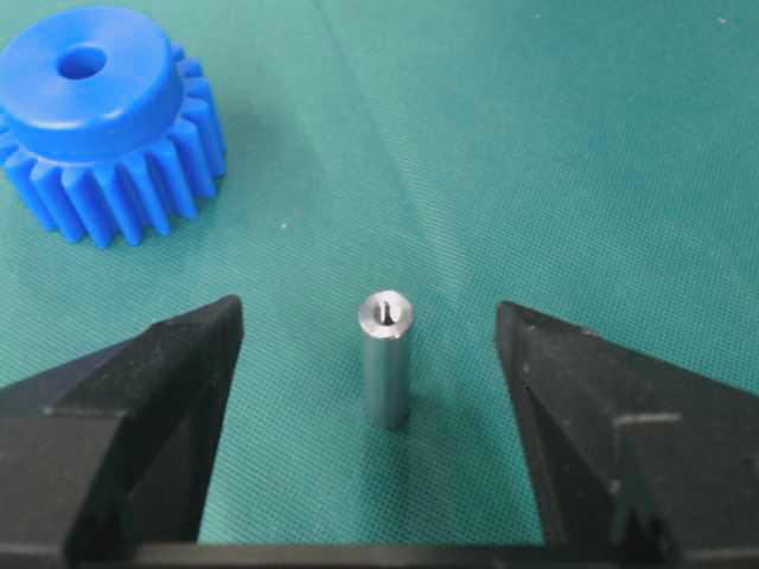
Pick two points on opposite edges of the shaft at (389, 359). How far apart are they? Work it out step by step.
Physical size ≈ 1.1 cm
Edge pixels: (362, 359), (409, 359)
Apparent size = 409 - 362 = 47 px
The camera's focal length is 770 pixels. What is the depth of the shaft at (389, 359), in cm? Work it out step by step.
Depth = focal length * physical size / apparent size = 770 * 1.1 / 47 = 18.0 cm
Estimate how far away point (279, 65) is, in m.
0.274
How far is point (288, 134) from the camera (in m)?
0.256
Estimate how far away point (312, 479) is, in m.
0.192
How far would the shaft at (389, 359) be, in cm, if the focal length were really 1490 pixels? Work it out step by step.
Depth = focal length * physical size / apparent size = 1490 * 1.1 / 47 = 34.9 cm
